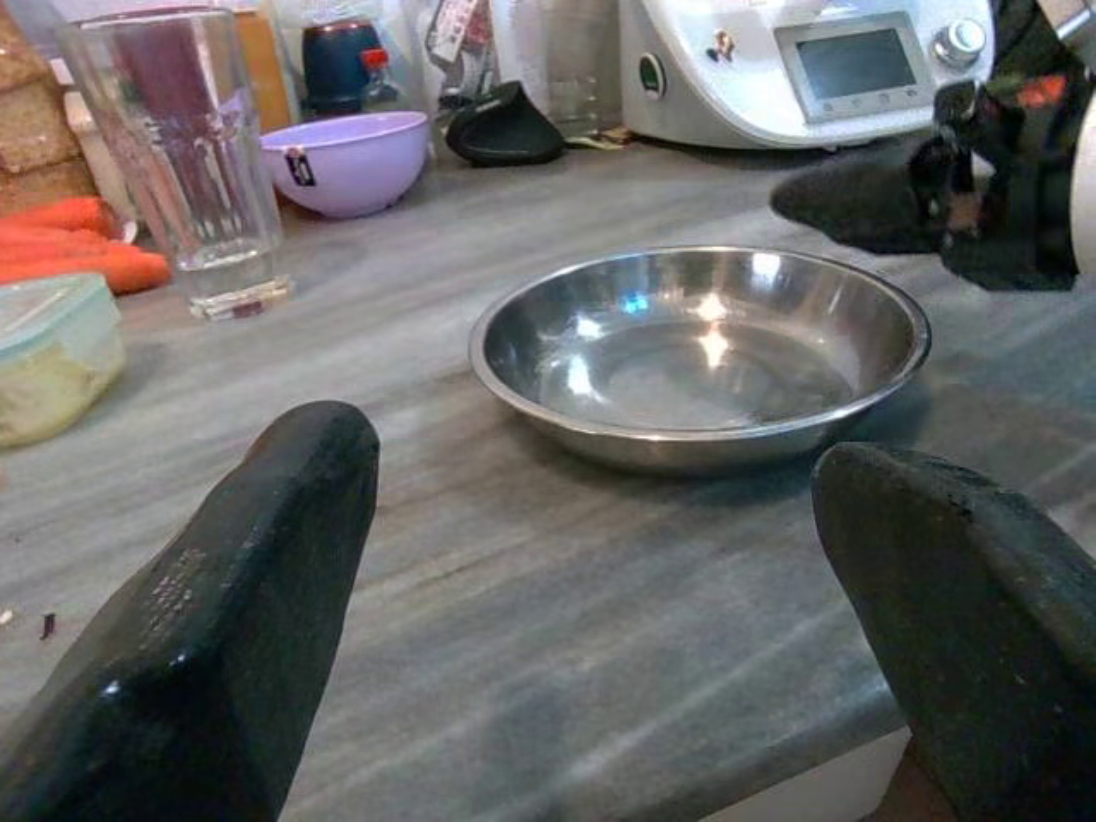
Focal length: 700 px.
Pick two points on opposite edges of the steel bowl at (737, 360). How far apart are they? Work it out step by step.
Actual size ~ 14.1 cm
Edge pixels: (471, 360), (923, 360)
Apparent size = 923 - 471 = 452 px
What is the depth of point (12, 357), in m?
0.27
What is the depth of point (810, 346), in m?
0.28
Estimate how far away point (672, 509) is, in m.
0.21
